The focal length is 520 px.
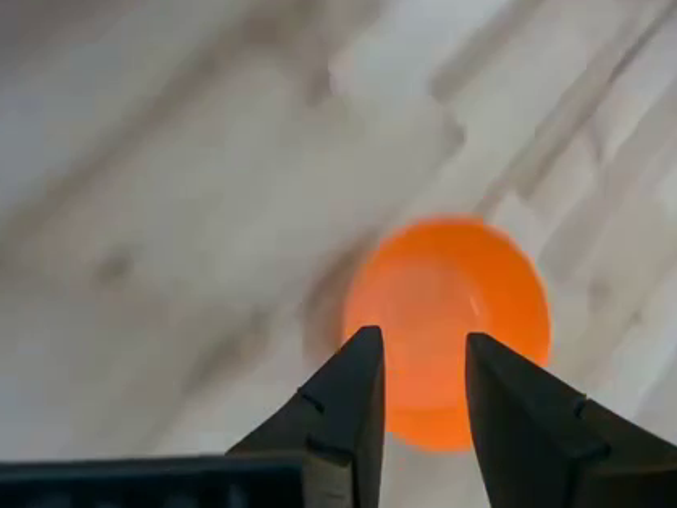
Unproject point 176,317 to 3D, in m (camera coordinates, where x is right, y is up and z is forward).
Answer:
(-0.079, -0.032, 0.265)

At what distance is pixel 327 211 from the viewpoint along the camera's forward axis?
0.960ft

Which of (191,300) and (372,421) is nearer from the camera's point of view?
(372,421)

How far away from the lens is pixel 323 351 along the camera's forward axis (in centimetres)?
28.5

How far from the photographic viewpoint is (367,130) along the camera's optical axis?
0.999ft

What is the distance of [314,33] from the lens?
0.300 meters

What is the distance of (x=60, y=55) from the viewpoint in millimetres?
260

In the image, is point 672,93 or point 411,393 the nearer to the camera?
point 411,393

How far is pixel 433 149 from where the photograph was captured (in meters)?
0.316

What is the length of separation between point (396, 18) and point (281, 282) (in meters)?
0.174

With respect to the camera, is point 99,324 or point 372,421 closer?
point 372,421

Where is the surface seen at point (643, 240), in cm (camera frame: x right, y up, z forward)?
(22.3, 1.0, 36.2)

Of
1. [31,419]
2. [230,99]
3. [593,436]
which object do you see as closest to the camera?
[593,436]

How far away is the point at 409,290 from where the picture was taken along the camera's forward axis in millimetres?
301

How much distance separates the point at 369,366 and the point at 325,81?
0.244 m

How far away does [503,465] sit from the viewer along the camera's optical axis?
7.9 cm

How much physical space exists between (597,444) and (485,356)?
0.100ft

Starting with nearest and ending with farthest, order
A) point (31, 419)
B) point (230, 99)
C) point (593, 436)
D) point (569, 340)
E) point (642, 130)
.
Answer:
1. point (593, 436)
2. point (31, 419)
3. point (230, 99)
4. point (569, 340)
5. point (642, 130)

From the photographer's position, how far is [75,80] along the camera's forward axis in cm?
26.1

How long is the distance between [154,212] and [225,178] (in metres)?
0.039

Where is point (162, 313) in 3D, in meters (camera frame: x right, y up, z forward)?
(-0.085, -0.029, 0.263)

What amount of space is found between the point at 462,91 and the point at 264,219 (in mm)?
151

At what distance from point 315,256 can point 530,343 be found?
0.133 meters
